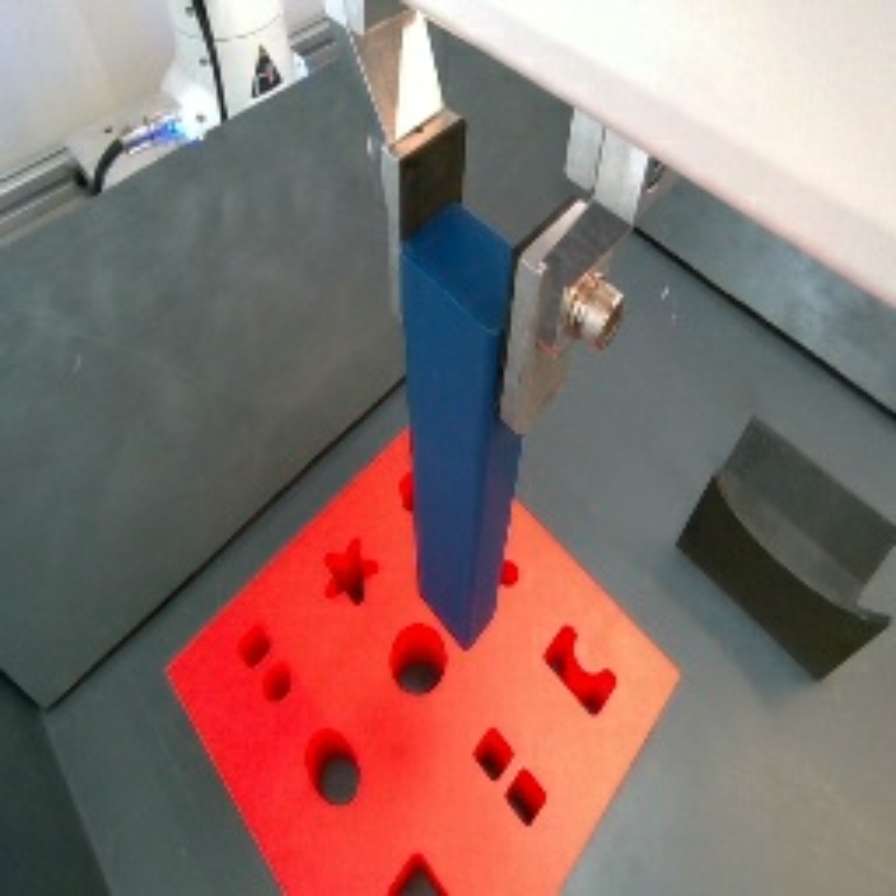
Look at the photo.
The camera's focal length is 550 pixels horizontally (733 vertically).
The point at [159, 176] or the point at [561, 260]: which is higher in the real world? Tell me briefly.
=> The point at [561, 260] is higher.
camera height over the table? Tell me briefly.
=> The camera is at 38.0 cm.
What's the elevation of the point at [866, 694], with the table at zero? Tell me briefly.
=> Its height is 0.0 cm.
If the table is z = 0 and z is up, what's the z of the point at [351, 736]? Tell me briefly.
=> It's 5.1 cm up.
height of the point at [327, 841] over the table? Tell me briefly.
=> Its height is 5.1 cm.
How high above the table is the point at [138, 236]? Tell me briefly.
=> Its height is 14.0 cm.
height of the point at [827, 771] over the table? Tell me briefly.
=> It's 0.0 cm up.
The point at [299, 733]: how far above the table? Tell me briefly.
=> Its height is 5.1 cm.
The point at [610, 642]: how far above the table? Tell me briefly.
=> It's 5.0 cm up.
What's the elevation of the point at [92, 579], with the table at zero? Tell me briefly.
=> Its height is 3.5 cm.
